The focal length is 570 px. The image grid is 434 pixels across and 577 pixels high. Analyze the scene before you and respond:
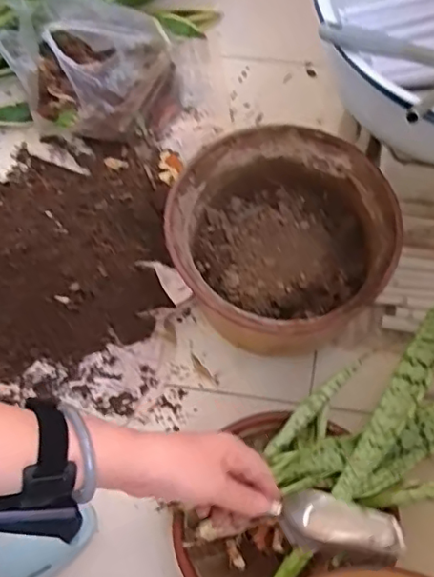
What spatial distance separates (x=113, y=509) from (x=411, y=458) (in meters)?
0.38

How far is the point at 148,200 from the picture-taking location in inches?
35.58

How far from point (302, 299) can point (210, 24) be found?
0.63 metres

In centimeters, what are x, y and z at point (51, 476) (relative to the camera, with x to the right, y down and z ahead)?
(-11.2, 13.1, 37.7)

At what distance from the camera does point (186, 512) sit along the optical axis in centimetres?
60.2

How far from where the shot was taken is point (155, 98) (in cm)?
93.4

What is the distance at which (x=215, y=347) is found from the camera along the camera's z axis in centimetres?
78.3

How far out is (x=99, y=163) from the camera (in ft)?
3.04

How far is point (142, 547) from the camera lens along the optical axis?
723 mm

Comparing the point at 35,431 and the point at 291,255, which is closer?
the point at 35,431

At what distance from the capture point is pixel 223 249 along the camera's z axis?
2.375 ft

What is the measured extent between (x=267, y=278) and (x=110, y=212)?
30.0 cm

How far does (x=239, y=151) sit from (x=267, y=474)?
416 millimetres

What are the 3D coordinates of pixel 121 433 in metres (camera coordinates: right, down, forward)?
(-0.069, 0.110, 0.410)

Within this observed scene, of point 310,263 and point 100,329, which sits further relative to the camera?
point 100,329

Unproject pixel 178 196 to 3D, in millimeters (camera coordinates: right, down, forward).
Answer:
(-41, -98, 682)

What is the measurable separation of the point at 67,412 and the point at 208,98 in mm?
753

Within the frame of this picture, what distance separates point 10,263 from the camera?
810 mm

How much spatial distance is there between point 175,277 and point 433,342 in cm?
36.3

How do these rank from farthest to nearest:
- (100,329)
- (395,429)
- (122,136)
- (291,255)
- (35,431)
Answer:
(122,136)
(100,329)
(291,255)
(395,429)
(35,431)

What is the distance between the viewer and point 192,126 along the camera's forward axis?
973 millimetres

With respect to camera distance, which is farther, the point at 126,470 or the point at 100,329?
the point at 100,329

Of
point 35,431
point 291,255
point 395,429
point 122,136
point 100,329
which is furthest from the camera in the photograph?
point 122,136
